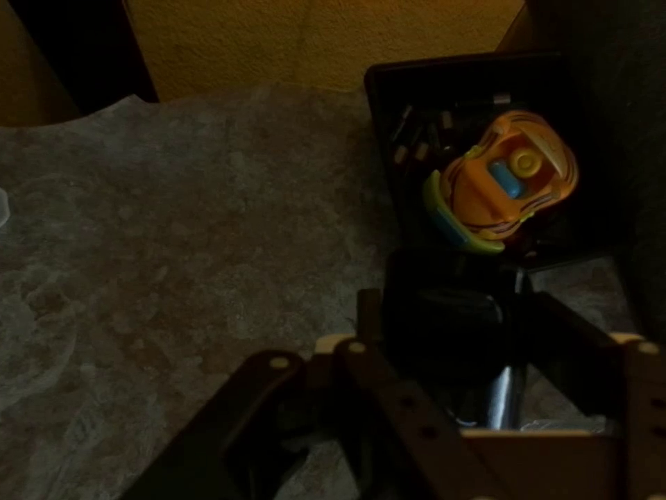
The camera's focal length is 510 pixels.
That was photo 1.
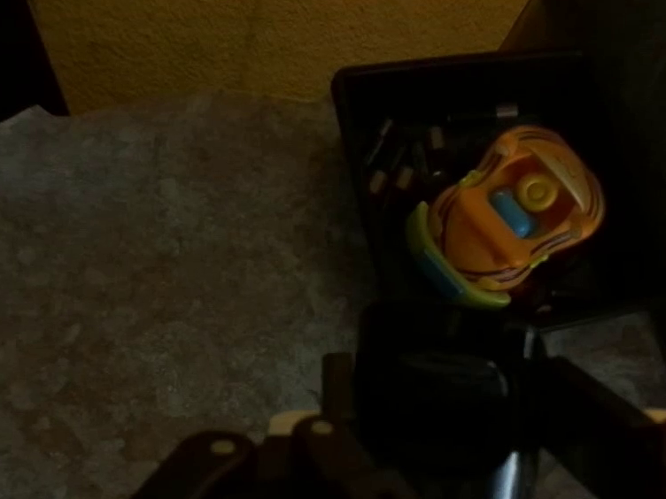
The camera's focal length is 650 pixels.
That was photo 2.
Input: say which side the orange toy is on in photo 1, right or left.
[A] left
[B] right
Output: B
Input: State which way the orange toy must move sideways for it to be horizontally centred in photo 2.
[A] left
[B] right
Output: A
